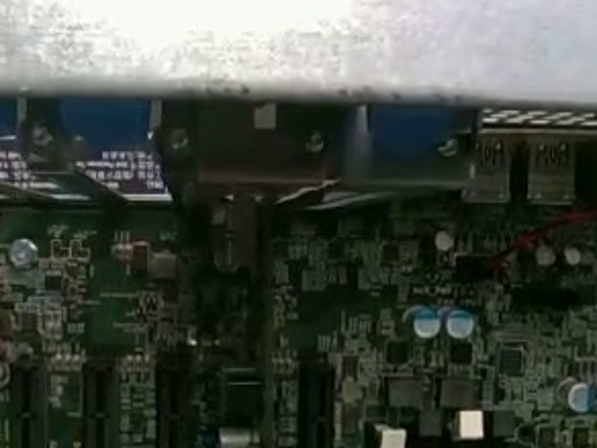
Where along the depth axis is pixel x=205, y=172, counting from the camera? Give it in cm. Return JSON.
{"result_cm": 12.3}
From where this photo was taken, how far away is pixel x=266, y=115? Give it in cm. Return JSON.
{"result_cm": 12.2}
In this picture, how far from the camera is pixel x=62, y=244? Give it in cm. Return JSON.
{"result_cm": 22.4}
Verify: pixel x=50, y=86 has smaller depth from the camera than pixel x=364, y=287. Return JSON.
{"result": true}
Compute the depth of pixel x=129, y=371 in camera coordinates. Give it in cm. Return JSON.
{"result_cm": 22.5}
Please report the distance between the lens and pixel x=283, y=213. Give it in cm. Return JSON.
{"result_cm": 23.2}
